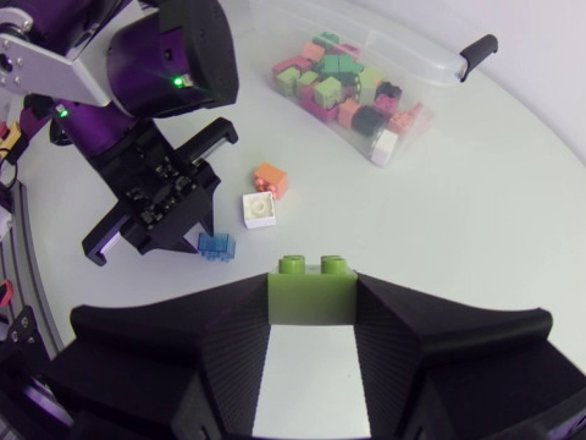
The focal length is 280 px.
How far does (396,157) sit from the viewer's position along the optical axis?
31.5 cm

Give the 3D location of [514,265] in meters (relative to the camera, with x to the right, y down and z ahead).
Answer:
(0.279, 0.063, 0.268)

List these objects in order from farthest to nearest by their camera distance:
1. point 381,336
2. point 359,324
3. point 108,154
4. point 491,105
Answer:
point 491,105
point 108,154
point 359,324
point 381,336

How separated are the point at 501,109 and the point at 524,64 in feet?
0.440

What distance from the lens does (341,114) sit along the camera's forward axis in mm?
316

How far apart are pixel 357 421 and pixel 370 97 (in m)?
0.324

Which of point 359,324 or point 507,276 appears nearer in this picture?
point 359,324

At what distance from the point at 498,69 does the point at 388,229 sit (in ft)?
1.565

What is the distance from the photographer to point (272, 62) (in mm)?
338

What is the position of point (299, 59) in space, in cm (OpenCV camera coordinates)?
(0.5, -18.9, 28.9)

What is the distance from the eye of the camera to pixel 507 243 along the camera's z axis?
0.281m

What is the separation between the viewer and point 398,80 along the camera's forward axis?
0.658 feet

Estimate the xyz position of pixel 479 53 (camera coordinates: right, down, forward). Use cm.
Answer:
(16.0, -14.5, 16.9)

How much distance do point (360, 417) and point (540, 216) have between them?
1.214ft

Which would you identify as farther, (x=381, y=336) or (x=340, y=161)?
(x=340, y=161)

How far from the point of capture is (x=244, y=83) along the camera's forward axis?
40.7 centimetres

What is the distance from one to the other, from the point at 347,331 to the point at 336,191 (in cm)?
15.8

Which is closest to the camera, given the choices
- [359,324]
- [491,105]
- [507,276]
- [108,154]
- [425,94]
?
[359,324]

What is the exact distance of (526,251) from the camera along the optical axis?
274mm

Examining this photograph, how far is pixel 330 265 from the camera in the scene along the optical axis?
0.096m

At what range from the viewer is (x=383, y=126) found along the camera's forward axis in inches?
10.63

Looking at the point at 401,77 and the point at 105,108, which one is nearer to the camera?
the point at 105,108

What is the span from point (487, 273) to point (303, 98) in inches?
12.95
